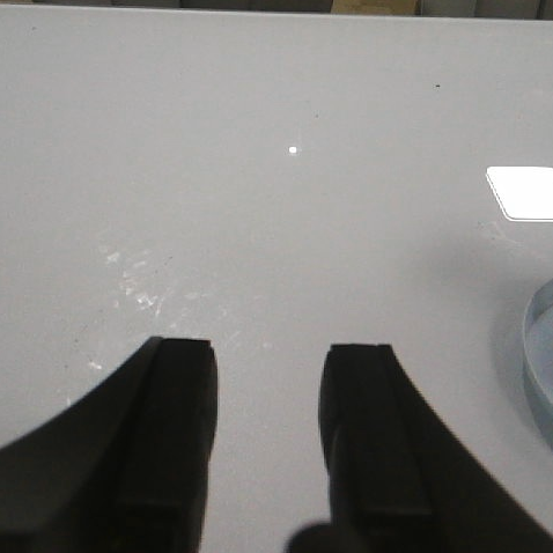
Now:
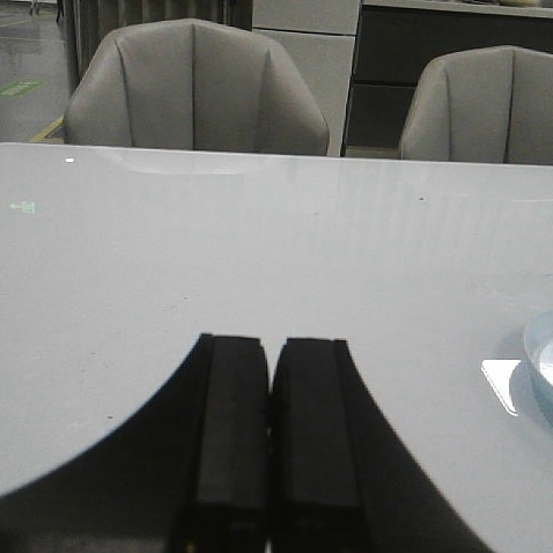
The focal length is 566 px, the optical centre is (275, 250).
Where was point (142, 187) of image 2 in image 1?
[120, 77]
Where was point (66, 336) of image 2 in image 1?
[47, 316]
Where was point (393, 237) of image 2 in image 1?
[400, 152]
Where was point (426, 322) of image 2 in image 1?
[424, 284]
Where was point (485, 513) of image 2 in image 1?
hidden
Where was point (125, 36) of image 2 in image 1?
out of view
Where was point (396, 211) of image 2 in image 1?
[407, 106]
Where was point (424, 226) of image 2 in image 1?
[436, 131]
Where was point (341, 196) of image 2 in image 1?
[347, 83]
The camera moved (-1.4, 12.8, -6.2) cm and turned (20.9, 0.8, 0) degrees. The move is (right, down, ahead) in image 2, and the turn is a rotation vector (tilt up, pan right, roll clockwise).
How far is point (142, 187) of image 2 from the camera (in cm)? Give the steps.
Same point in image 1: (120, 77)
Lens distortion: small
Without the rotation = (120, 77) rotated by (-20.9, -0.8, 0) degrees = (118, 288)
Shift in y = 288 - 187 = 101 px
Pixels from centre = 288 - 250 = 38 px
Depth = (focal length × move down - pixels from centre × move ahead) / shift = (566 × 12.8 - 38 × (-6.2)) / 101 = (7244.8 - (-235.6)) / 101 = 7480.4 / 101 = 74.1 cm
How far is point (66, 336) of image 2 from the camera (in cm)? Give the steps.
Same point in image 1: (47, 316)
Lens distortion: small
Without the rotation = (47, 316) rotated by (-20.9, -0.8, 0) degrees = (9, 546)
Shift in y = 546 - 336 = 210 px
Pixels from centre = 546 - 250 = 296 px
Depth = (focal length × move down - pixels from centre × move ahead) / shift = (566 × 12.8 - 296 × (-6.2)) / 210 = (7244.8 - (-1835.2)) / 210 = 9080 / 210 = 43.2 cm
